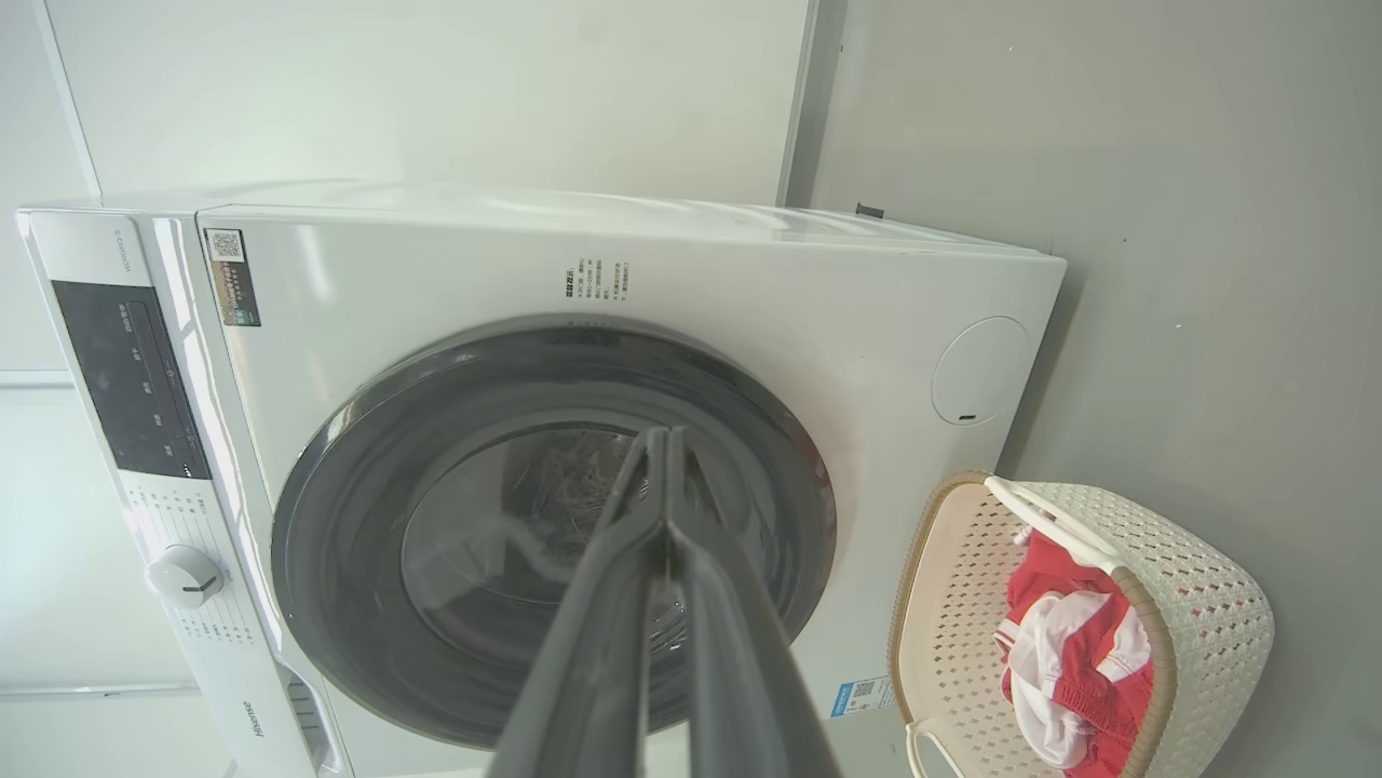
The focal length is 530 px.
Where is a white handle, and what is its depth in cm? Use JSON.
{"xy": [1092, 552], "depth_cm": 33.6}
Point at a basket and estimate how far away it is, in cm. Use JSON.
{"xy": [1192, 592], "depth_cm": 32.2}
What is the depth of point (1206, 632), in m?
0.304
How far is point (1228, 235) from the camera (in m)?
0.374
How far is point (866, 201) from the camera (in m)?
0.901
